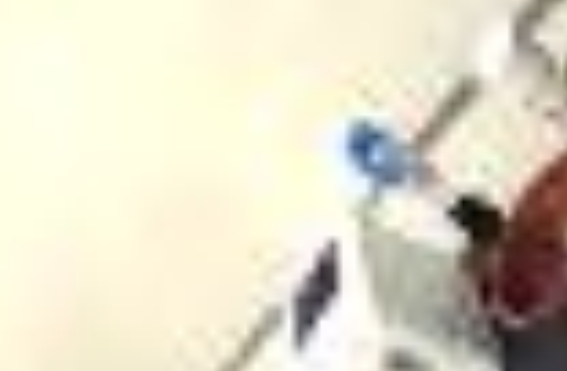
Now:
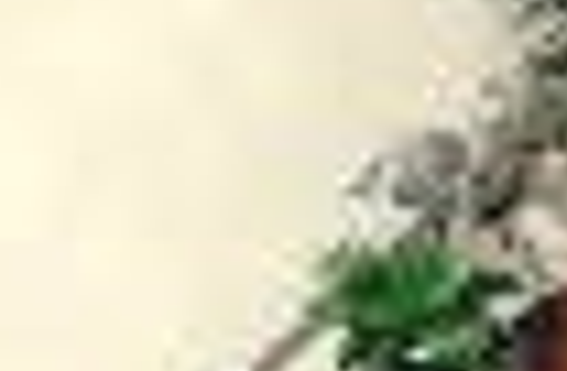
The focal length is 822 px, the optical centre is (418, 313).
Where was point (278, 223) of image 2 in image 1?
out of view
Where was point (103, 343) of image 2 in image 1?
[340, 38]
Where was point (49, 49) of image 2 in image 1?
out of view
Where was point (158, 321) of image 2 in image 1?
out of view
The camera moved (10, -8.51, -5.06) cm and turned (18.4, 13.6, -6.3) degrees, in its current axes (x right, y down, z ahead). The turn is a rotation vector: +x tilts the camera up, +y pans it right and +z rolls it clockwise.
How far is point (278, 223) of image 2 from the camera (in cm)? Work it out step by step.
Same point in image 1: out of view, so can't triangulate
Depth ≈ 91.3 cm
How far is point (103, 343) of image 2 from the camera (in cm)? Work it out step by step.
Same point in image 1: (340, 38)
Lens distortion: too large to triangulate
Depth ≈ 98.9 cm
